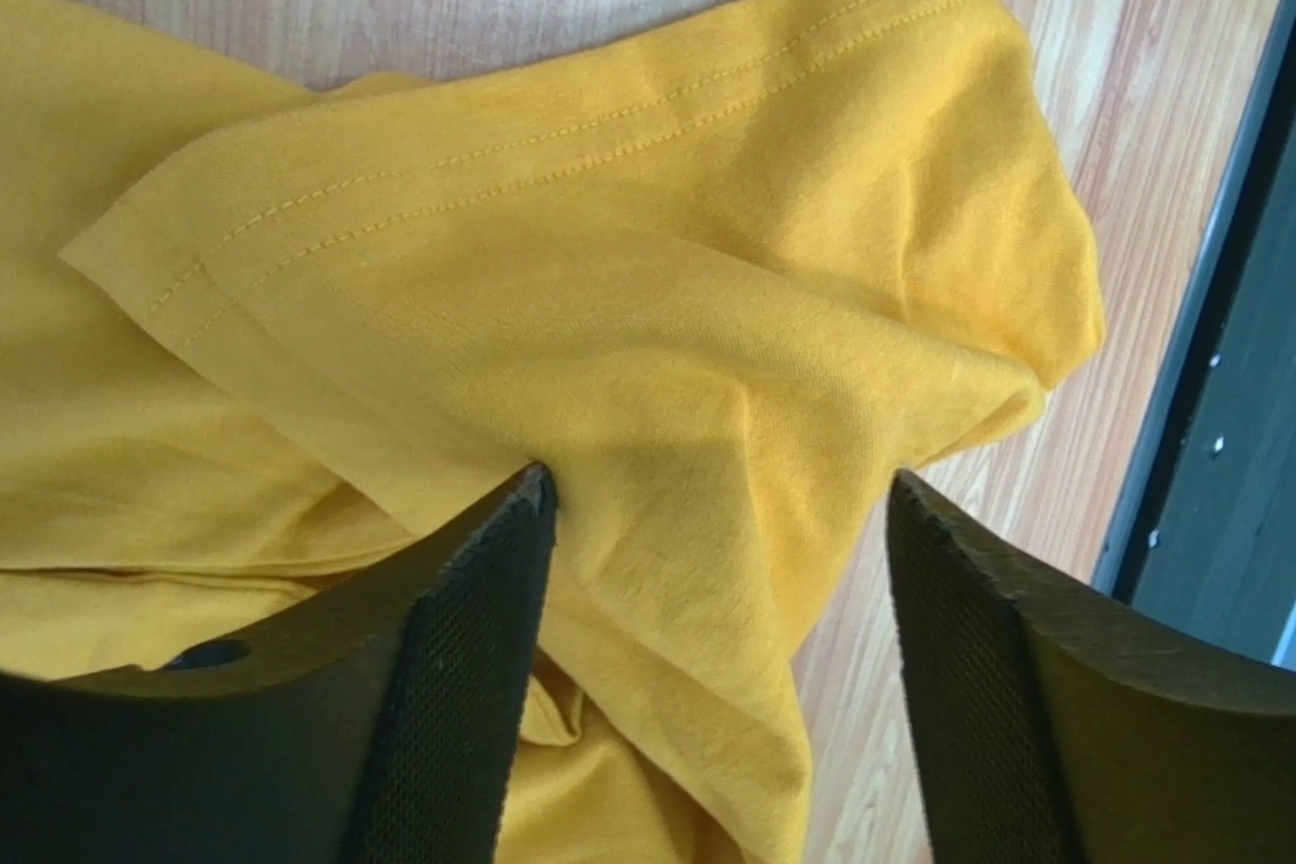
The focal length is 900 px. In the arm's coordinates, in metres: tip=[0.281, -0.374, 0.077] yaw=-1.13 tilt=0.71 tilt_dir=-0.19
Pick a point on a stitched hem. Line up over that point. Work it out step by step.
Stitched hem: at (554, 150)
Spot straight below the gripper: (665, 443)
Gap right in the picture ≈ -0.009 m
Gap up in the picture ≈ 0.051 m
Picture right, in the arm's axes = (cos(yaw), sin(yaw)) = (cos(-1.13), sin(-1.13)) = (0.427, -0.904)
Picture up, in the arm's axes = (-sin(yaw), cos(yaw)) = (0.904, 0.427)
Move = gap right × picture right + gap up × picture up = -0.009 × (0.427, -0.904) + 0.051 × (0.904, 0.427) = (0.042, 0.030) m
Target = tip + move = (0.281, -0.374) + (0.042, 0.030) = (0.323, -0.344) m
Distance to move = √(0.042² + 0.030²) = 0.052 m
Lined up before the move (within 0.02 m)? 0.052 ≥ 0.02, so no
